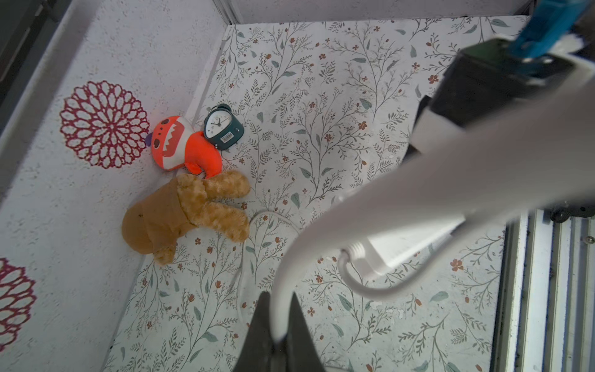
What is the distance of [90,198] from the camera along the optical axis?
430 millimetres

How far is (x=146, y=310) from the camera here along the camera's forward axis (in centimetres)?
51.4

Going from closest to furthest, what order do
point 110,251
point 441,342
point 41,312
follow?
point 441,342, point 41,312, point 110,251

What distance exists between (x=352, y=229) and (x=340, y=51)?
55.9cm

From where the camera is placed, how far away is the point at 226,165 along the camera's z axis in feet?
1.756

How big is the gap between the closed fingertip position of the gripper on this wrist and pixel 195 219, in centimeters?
38.3

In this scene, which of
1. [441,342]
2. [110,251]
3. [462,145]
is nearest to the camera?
[462,145]

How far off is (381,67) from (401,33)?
0.288 feet

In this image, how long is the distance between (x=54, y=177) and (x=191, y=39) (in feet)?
1.425

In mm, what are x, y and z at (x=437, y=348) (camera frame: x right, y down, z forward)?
(248, 247, 334)

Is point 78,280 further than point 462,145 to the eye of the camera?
Yes

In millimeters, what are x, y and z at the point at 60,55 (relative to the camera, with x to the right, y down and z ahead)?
(-373, -202, 349)

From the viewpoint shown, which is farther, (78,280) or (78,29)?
(78,280)

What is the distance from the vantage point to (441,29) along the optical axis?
17.61 inches

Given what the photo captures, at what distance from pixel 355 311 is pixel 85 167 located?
0.578 m

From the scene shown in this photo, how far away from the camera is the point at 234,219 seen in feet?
1.416

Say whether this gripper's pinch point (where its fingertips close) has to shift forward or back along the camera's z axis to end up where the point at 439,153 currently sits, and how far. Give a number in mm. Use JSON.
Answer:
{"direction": "back", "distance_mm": 43}

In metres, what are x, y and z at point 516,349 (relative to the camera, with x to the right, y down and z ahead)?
(0.346, 0.229, 0.309)

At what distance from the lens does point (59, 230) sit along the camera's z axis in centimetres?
39.3

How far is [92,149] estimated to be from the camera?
416 mm

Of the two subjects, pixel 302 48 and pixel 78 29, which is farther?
pixel 302 48

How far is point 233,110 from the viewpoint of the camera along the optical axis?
1.868 feet

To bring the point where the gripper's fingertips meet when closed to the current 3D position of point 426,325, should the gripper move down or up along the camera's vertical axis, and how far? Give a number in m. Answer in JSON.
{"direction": "down", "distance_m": 0.170}

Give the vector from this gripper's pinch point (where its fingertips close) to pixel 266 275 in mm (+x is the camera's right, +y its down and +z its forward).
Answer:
(-35, 131, 347)

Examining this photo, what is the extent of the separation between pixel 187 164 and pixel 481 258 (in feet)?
2.006

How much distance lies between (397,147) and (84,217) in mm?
651

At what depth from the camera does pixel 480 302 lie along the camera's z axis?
33.3 centimetres
